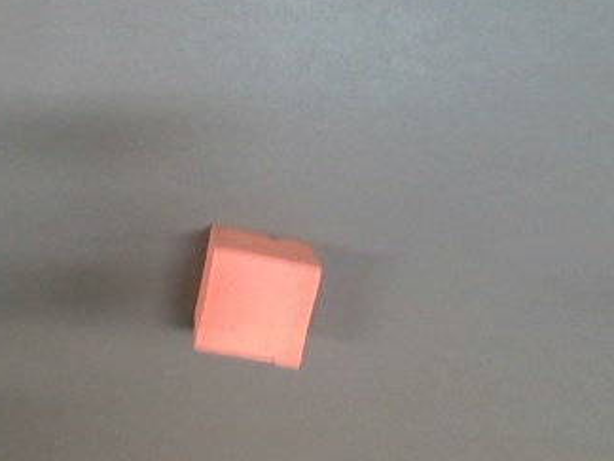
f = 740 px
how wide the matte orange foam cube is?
6.3 centimeters.

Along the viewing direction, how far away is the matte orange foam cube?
40.3 centimeters.

